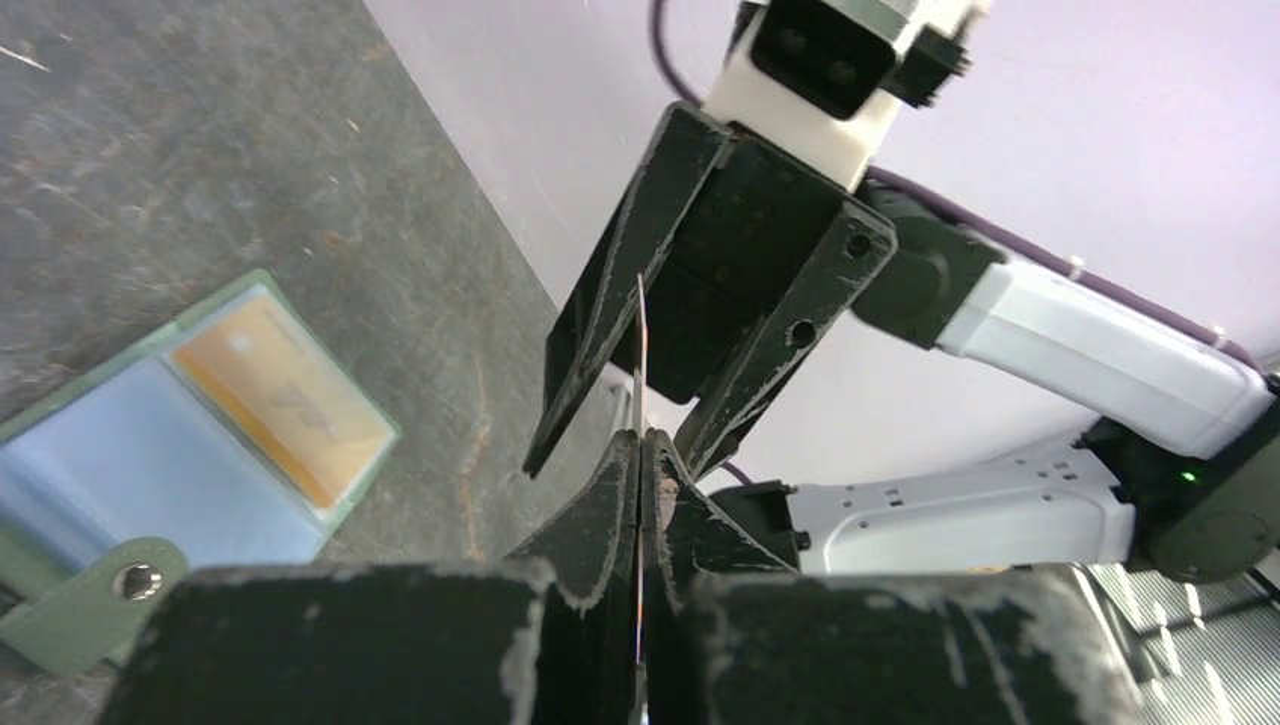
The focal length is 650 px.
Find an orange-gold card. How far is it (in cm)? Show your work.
Position in the image: (255, 361)
Opposite edges: (216, 322), (365, 471)
Size in pixels = √((365 − 216)² + (471 − 322)²) = 211 px
Actual size ≈ 8.8 cm
Distance = focal length × actual size ÷ size in pixels = 650 × 8.8 ÷ 211 = 27.1 cm
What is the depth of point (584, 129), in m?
0.61
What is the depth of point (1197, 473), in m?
0.35
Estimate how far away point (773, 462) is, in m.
0.77
